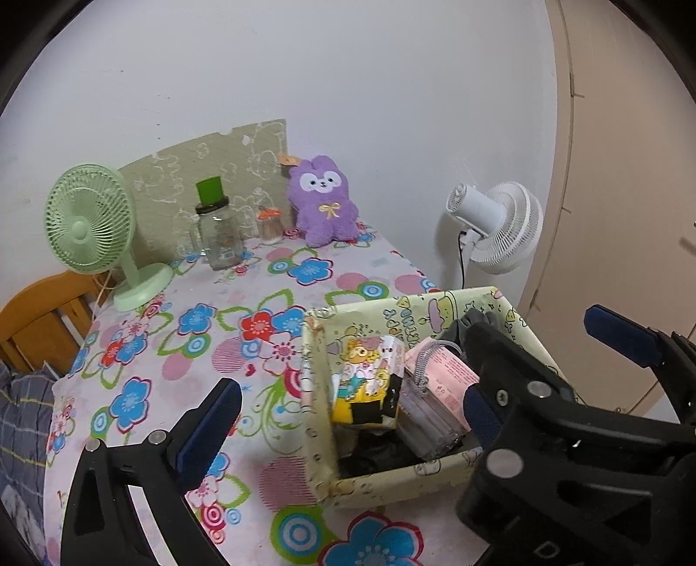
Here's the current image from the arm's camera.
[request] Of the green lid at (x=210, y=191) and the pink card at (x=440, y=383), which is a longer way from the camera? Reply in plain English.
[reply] That's the green lid.
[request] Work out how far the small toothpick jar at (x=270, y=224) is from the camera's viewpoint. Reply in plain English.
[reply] Depth: 55.3 cm.
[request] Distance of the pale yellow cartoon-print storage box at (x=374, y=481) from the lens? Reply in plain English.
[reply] Close to 11.9 cm.
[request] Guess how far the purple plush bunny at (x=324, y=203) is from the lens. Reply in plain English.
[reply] Around 52.5 cm.
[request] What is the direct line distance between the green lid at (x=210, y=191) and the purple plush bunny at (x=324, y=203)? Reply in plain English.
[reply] Roughly 23.4 cm.
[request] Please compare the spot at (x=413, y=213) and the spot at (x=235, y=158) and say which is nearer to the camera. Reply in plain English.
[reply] The spot at (x=235, y=158) is in front.
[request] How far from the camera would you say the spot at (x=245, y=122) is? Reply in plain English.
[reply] Roughly 46.8 cm from the viewpoint.
